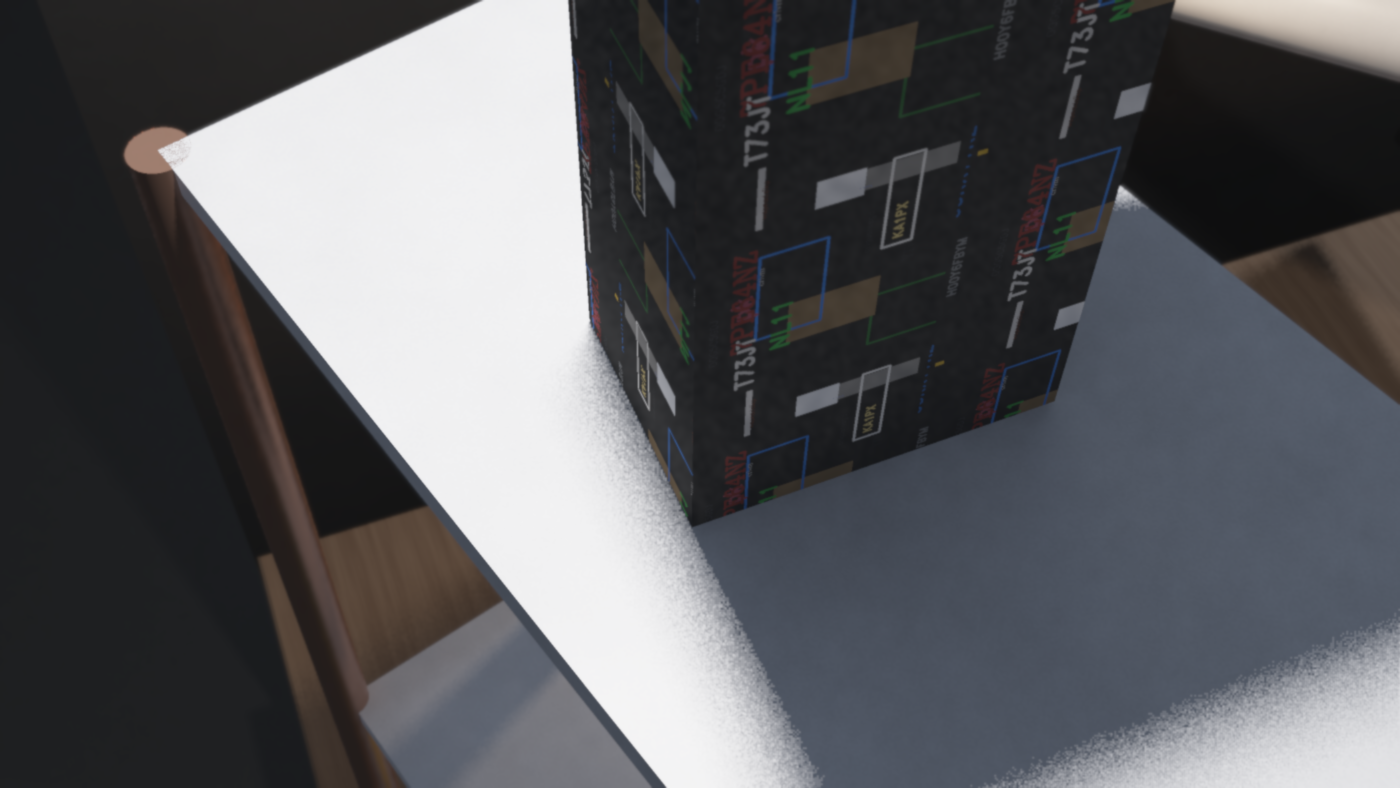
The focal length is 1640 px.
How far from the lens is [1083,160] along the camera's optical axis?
29.7cm

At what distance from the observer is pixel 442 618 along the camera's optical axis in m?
1.01

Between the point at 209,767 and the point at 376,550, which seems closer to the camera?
the point at 376,550

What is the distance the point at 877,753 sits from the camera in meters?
0.31

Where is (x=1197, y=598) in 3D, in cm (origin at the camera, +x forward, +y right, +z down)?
(33.2, 10.1, 4.1)

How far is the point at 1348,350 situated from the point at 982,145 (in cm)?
95.7

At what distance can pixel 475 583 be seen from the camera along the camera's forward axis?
3.363 feet

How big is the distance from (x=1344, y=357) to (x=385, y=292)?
92.7 cm

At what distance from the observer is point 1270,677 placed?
0.32 m

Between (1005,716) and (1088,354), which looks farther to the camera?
(1088,354)

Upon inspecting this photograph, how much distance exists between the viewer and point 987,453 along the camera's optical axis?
0.35m

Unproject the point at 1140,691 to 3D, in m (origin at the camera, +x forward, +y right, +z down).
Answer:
(0.319, 0.086, 0.058)

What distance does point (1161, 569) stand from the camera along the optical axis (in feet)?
1.10

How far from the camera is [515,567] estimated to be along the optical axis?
0.33 meters

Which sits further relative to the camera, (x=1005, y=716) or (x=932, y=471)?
(x=932, y=471)

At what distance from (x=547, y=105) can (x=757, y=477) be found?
13.3 cm

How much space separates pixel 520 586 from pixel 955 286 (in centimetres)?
10.6

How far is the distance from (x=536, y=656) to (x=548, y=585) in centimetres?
33.0

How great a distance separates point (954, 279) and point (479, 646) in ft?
1.29

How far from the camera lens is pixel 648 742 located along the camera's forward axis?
31.1 centimetres

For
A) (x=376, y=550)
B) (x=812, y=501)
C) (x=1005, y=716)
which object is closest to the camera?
(x=1005, y=716)

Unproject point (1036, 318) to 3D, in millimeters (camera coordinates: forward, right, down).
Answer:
(331, 68, -15)

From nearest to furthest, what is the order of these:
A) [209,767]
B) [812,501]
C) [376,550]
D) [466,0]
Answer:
[812,501] < [466,0] < [376,550] < [209,767]
